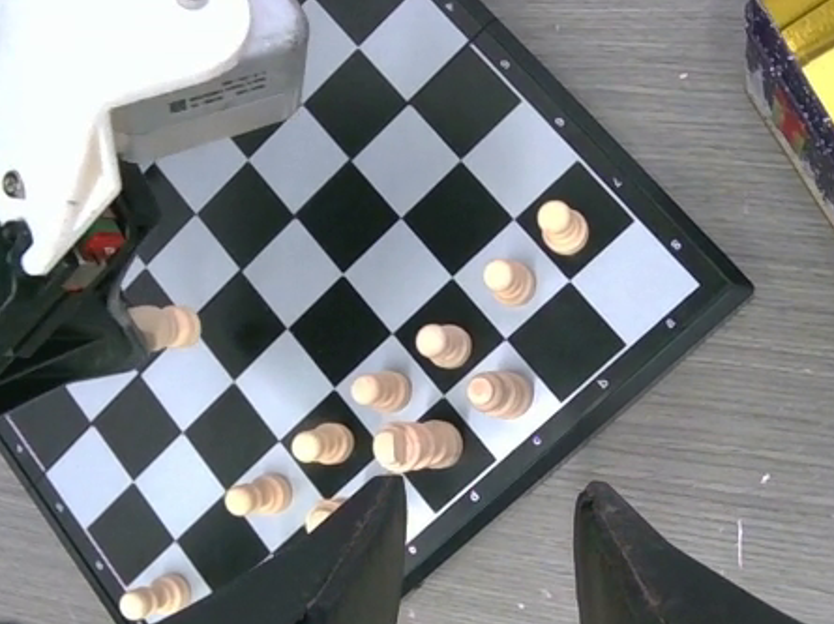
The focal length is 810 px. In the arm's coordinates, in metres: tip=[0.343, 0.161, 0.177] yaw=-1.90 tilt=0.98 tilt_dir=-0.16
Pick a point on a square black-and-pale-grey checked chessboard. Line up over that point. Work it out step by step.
Square black-and-pale-grey checked chessboard: pixel (347, 212)
Going straight down, the gripper lands at: (596, 483)
Error right in the image ≈ -0.092 m
Error up in the image ≈ 0.106 m
Image right, in the arm's axes = (cos(yaw), sin(yaw)) = (cos(-1.90), sin(-1.90)) = (-0.323, -0.946)
Image up, in the arm's axes = (-sin(yaw), cos(yaw)) = (0.946, -0.323)
Move = error right · image right + error up · image up = -0.092 · (-0.323, -0.946) + 0.106 · (0.946, -0.323) = (0.130, 0.053) m
New position = tip + move = (0.343, 0.161) + (0.130, 0.053) = (0.473, 0.214) m
Distance to move = √(0.130² + 0.053²) = 0.140 m
Lined up before the move (within 0.02 m)? 0.140 ≥ 0.02, so no
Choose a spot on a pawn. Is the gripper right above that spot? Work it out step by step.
Pawn: pixel (325, 445)
Going straight down, the gripper lands at: (596, 483)
Error right in the image ≈ -0.093 m
Error up in the image ≈ 0.015 m
Image right, in the arm's axes = (cos(yaw), sin(yaw)) = (cos(-1.90), sin(-1.90)) = (-0.323, -0.946)
Image up, in the arm's axes = (-sin(yaw), cos(yaw)) = (0.946, -0.323)
Move = error right · image right + error up · image up = -0.093 · (-0.323, -0.946) + 0.015 · (0.946, -0.323) = (0.044, 0.083) m
New position = tip + move = (0.343, 0.161) + (0.044, 0.083) = (0.387, 0.244) m
Distance to move = √(0.044² + 0.083²) = 0.094 m
Lined up (within 0.02 m)? 0.094 ≥ 0.02, so no
